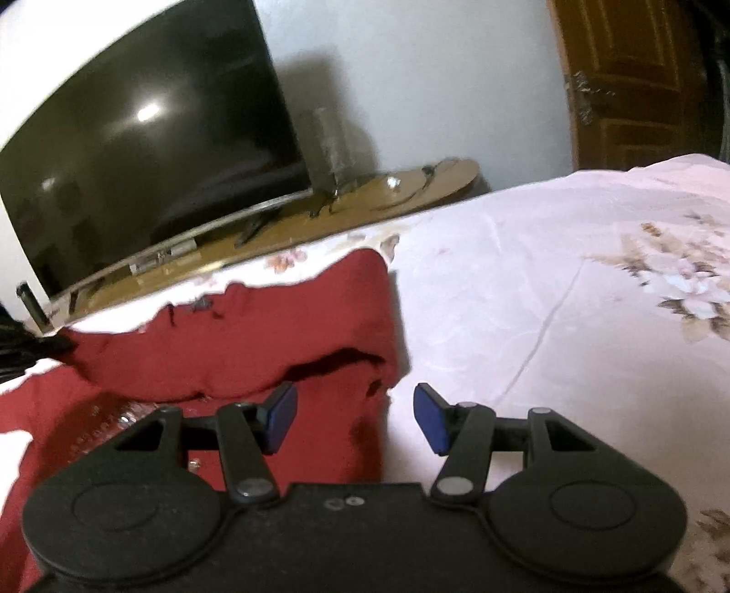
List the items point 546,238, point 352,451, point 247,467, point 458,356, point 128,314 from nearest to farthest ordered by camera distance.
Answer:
point 247,467
point 352,451
point 458,356
point 546,238
point 128,314

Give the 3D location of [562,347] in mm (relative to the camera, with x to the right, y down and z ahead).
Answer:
(150, 29, 213)

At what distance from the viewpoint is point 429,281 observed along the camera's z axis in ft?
1.072

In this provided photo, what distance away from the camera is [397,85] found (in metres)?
0.919

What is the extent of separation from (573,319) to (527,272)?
81 millimetres

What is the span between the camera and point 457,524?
46 mm

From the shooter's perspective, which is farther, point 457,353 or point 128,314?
point 128,314

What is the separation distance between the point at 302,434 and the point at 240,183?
0.816m

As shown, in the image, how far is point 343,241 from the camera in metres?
0.457

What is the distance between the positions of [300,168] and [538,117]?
0.876m

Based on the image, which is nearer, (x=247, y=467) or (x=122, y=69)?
(x=247, y=467)

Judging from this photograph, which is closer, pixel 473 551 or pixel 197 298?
pixel 473 551

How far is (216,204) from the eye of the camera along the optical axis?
0.870 metres

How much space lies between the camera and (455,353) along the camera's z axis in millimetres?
240

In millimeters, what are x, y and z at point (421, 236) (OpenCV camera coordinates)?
(80, -88, 413)

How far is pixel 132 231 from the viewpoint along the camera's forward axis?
88.0 centimetres

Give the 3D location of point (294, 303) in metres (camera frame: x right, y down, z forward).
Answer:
(-0.062, -0.004, 0.331)

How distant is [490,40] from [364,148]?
0.610m

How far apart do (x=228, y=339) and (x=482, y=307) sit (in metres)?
0.238

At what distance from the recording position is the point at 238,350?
11.53 inches

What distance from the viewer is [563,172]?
41.86 inches

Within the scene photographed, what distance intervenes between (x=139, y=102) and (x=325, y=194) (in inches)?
25.58

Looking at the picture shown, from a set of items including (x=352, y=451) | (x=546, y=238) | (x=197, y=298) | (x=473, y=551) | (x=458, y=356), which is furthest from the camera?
(x=197, y=298)
